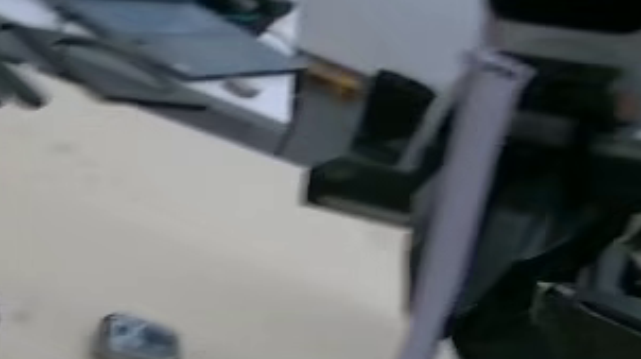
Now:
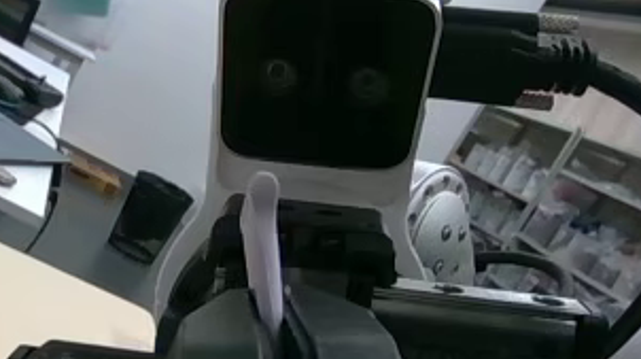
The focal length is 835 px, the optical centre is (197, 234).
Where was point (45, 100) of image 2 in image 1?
[276, 9]
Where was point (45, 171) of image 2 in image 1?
[285, 79]
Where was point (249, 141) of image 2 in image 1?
moved
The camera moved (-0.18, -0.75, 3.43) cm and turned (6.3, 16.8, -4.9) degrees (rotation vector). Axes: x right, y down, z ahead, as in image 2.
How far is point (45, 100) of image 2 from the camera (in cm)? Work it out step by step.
In image 1: (276, 9)
Lens distortion: small
Corrected for the turn = (276, 9) rotated by (-6.3, -16.8, 4.9) degrees = (45, 100)
Parallax in x = 45 - 45 = 0 px, too small to triangulate
Depth ≈ 132.9 cm
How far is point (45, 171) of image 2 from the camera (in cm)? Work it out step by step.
In image 1: (285, 79)
Lens distortion: small
Corrected for the turn = (285, 79) rotated by (-6.3, -16.8, 4.9) degrees = (48, 169)
Parallax in x = 48 - 45 = 3 px, too small to triangulate
Depth ≈ 106.5 cm
